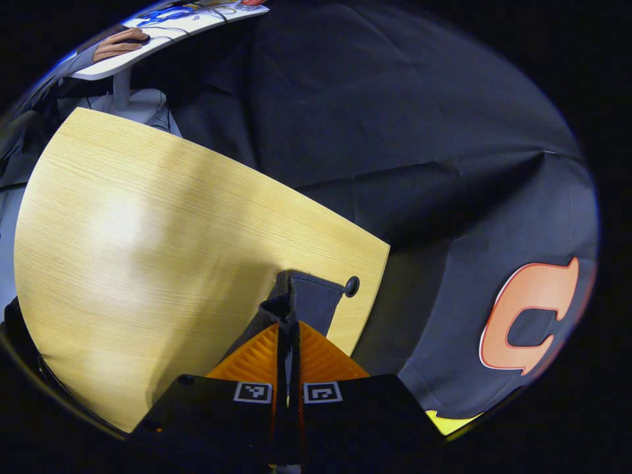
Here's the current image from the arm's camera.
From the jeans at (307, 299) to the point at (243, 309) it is 12.2 cm.
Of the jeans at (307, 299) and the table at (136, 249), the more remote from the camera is the jeans.
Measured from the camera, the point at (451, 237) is 42.6 cm away.
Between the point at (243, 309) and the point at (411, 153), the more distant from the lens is the point at (411, 153).
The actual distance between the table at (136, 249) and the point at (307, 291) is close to 27.5 cm.
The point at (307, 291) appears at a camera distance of 35.4 cm.
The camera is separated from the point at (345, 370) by 8.2 cm.
